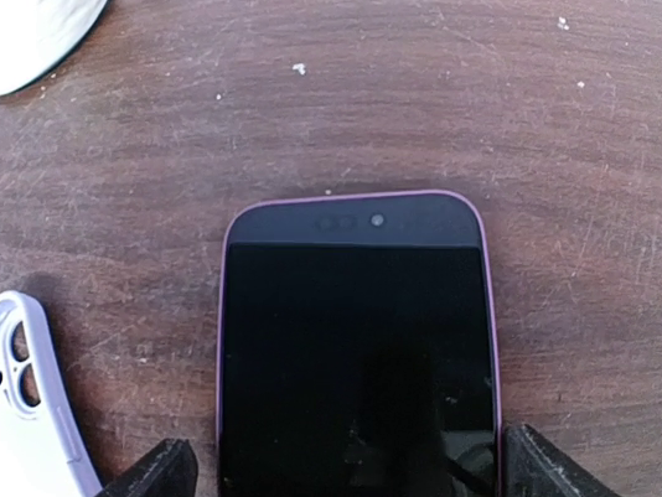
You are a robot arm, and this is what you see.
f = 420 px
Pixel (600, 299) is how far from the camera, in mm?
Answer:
104 millimeters
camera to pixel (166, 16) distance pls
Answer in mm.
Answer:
173 millimeters
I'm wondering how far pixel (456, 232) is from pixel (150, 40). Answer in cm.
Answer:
16.1 centimeters
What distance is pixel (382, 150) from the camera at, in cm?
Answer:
13.0 centimeters
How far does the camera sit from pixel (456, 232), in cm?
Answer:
11.0 centimeters
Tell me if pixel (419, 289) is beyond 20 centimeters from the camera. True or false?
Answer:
false
